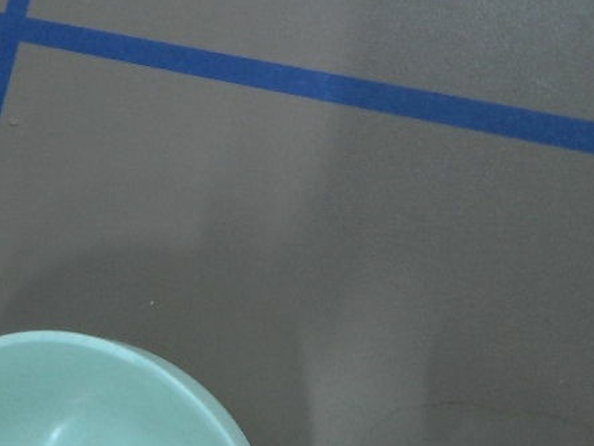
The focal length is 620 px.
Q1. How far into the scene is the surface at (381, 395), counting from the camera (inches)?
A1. Roughly 8.4 in.

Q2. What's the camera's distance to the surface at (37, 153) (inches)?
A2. Roughly 9.5 in.

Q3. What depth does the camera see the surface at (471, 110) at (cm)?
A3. Roughly 21.5 cm.

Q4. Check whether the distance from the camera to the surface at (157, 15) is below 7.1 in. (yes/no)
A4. No.

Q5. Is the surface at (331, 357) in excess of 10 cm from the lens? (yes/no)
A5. Yes.

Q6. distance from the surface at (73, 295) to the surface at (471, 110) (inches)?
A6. Roughly 6.3 in.

